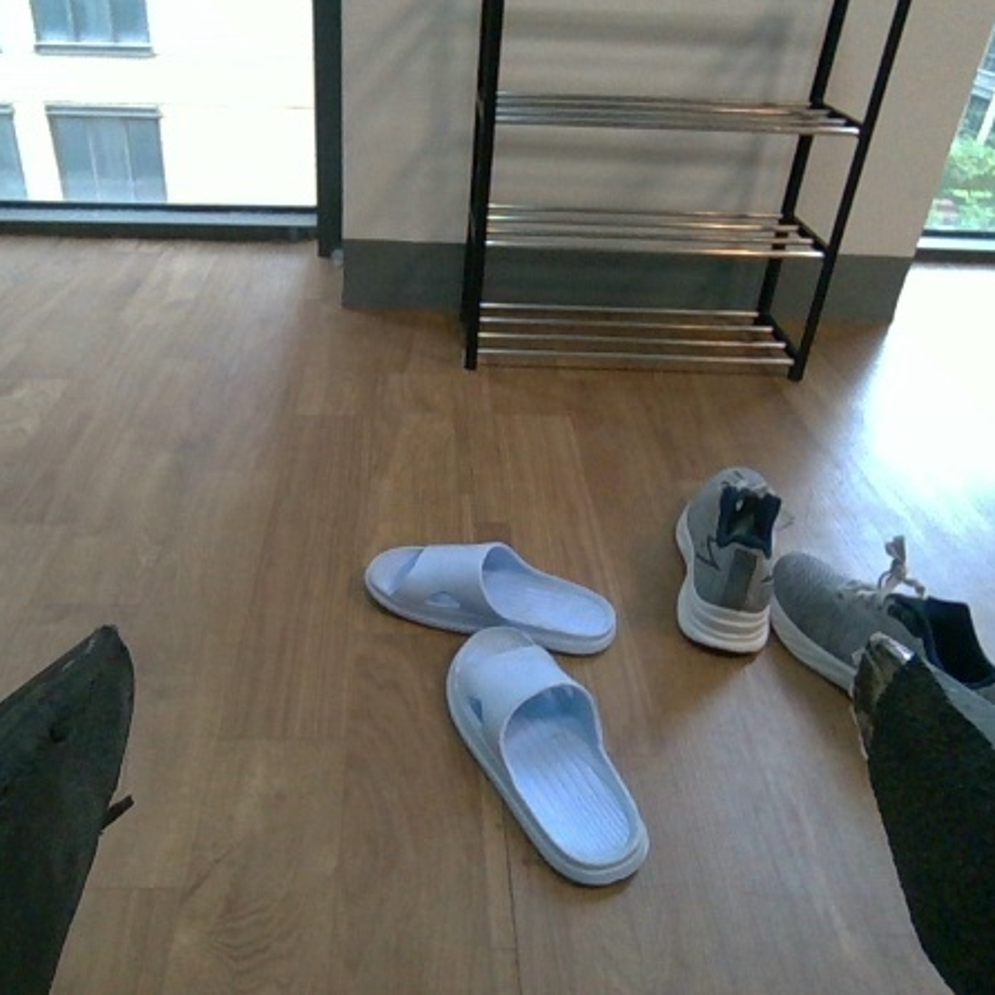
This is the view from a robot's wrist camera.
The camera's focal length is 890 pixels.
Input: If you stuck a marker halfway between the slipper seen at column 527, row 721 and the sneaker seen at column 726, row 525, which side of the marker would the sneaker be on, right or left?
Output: right
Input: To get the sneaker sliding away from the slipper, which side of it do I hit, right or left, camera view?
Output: left
